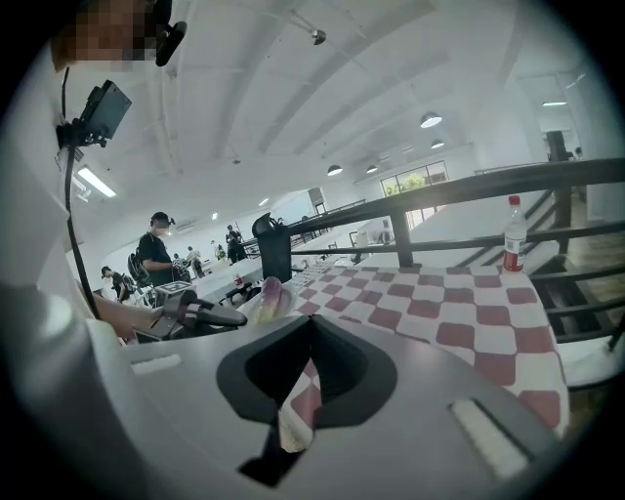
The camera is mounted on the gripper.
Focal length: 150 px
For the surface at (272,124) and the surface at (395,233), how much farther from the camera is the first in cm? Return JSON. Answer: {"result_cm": 251}
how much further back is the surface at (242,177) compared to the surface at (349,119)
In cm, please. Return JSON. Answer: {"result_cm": 84}
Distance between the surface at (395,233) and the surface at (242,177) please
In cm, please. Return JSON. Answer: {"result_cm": 509}
